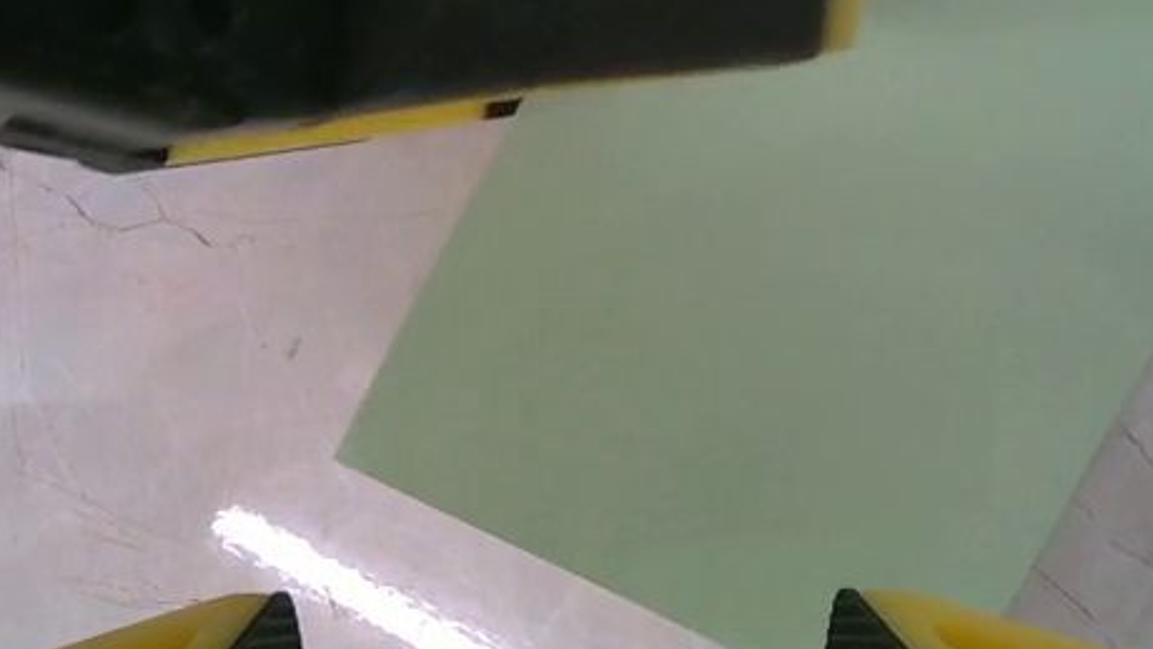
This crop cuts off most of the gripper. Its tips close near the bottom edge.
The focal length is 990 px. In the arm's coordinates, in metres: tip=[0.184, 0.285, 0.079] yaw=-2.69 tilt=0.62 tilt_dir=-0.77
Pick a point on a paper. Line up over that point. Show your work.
Paper: at (860, 294)
Where the gripper would land: (662, 534)
Error right in the image: about 0.033 m
Error up in the image: about 0.038 m
Image right, in the arm's axes = (cos(yaw), sin(yaw)) = (cos(-2.69), sin(-2.69)) = (-0.900, -0.436)
Image up, in the arm's axes = (-sin(yaw), cos(yaw)) = (0.436, -0.900)
Move = error right * image right + error up * image up = 0.033 * (-0.900, -0.436) + 0.038 * (0.436, -0.900) = (-0.013, -0.049) m
Target = tip + move = (0.184, 0.285) + (-0.013, -0.049) = (0.171, 0.236) m
Distance to move = sqrt((-0.013)^2 + (-0.049)^2) = 0.051 m
Already lined up (within 0.02 m)? 0.051 >= 0.02, so no
